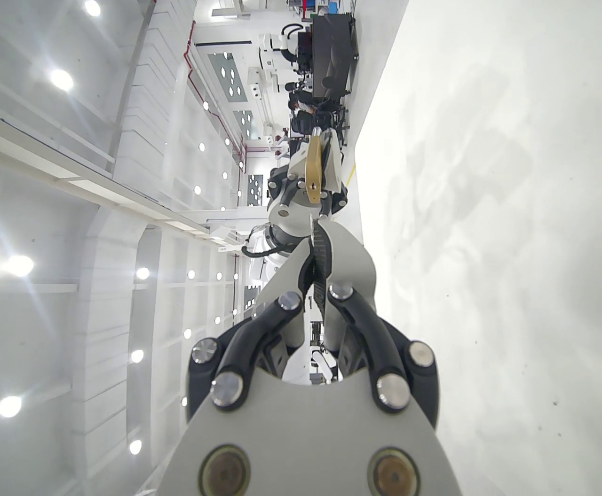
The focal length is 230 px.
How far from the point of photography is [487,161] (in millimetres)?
198

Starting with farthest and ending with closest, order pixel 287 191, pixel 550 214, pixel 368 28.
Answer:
pixel 368 28 → pixel 287 191 → pixel 550 214

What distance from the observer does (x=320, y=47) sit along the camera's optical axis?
3255mm

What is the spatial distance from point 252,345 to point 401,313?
1.321 feet

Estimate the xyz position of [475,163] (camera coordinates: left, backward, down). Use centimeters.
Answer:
(-16.8, -21.3, -7.1)

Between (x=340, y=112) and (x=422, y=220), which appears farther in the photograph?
(x=340, y=112)

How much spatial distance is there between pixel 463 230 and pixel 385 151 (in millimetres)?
260

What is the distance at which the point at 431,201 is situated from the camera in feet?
0.961

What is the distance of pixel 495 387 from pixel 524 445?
48 millimetres

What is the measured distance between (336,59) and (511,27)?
13.086 feet

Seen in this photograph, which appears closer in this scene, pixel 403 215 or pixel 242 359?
pixel 242 359

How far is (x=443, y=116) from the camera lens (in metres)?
0.258

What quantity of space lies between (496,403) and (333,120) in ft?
15.737

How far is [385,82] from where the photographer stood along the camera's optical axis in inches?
16.47

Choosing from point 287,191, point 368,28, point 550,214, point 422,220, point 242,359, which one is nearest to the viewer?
point 242,359

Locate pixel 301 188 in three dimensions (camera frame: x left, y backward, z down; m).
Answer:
(0.001, -0.222, -0.047)

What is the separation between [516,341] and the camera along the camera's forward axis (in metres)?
0.174

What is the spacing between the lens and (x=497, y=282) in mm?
194

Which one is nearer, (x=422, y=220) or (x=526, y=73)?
(x=526, y=73)

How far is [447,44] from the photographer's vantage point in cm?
23.5

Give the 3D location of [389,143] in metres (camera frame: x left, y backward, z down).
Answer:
(-0.164, -0.420, -0.176)

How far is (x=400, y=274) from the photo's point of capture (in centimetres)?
40.4

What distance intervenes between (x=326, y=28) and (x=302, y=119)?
4.742 feet
